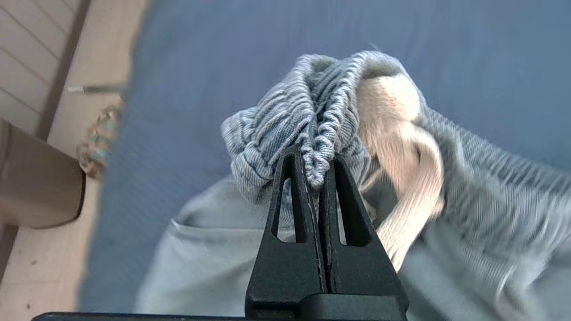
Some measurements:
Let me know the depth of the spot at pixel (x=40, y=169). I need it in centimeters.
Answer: 75.3 cm
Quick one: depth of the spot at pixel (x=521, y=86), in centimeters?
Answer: 31.6 cm
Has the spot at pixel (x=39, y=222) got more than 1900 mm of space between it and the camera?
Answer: no
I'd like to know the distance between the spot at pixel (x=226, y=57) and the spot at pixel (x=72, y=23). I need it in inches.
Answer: 45.6 in
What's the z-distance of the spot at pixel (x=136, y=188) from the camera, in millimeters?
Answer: 306 mm
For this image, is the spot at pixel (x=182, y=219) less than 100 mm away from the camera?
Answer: no
